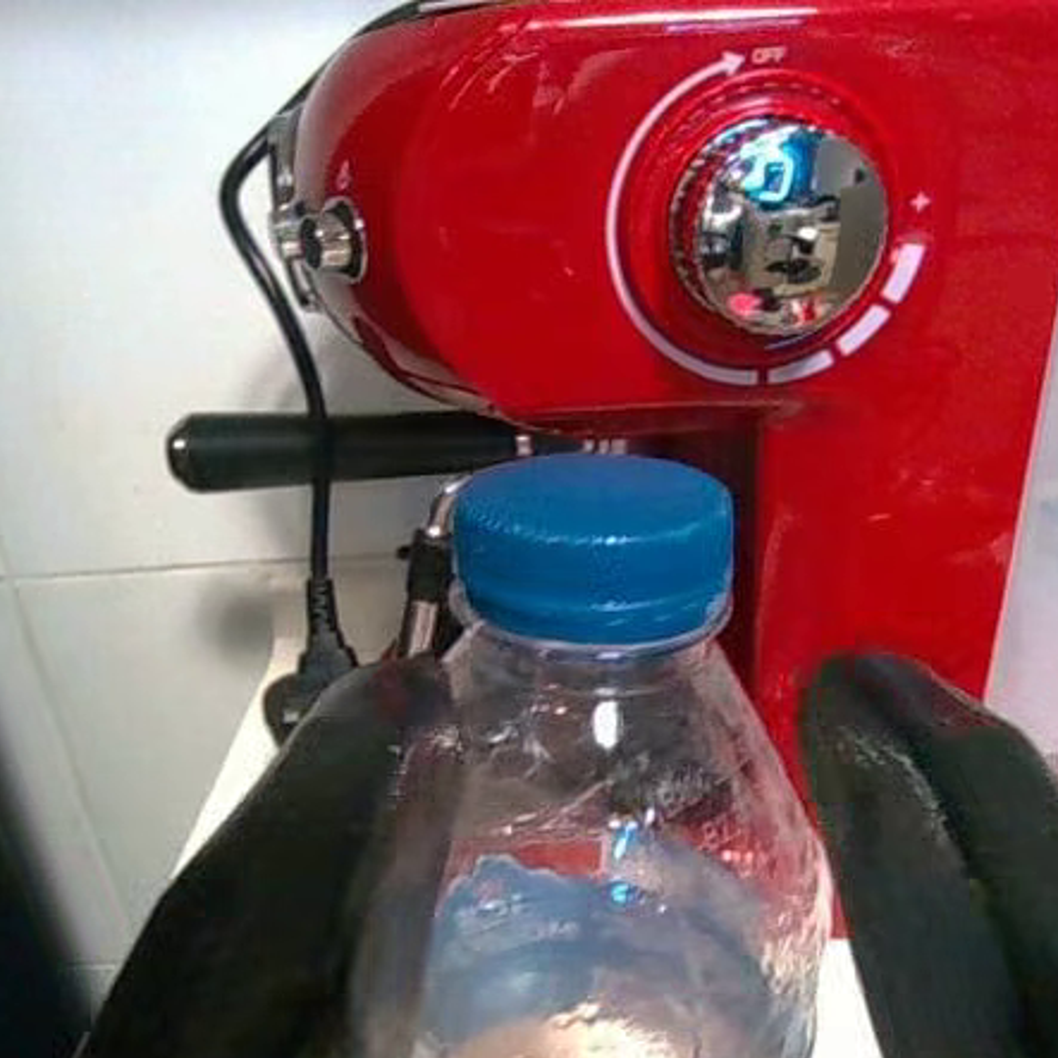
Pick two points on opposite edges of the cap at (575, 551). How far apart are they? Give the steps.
Real span ≈ 3.0 cm
Edge pixels: (454, 551), (732, 551)
Span in the image = 732 − 454 = 278 px
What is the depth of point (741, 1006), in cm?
11.9
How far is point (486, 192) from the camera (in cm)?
21.4
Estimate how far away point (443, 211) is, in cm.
21.5
